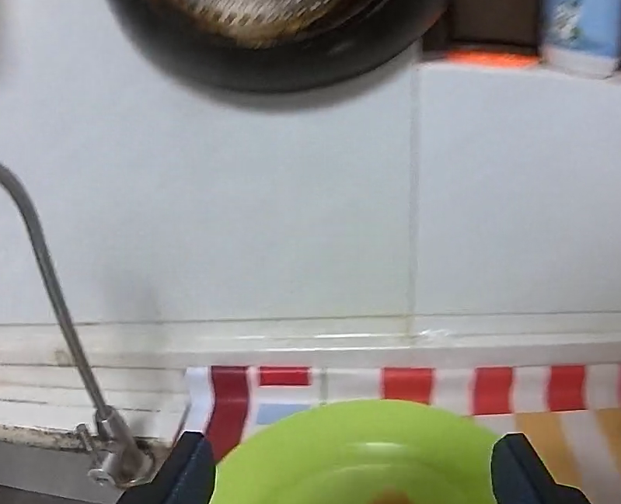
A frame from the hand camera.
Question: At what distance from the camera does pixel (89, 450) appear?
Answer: 270 millimetres

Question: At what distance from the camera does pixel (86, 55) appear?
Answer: 283 millimetres

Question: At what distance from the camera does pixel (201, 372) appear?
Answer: 360 millimetres

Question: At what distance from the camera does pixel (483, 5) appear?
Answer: 309 millimetres

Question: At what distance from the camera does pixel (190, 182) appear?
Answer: 319 millimetres

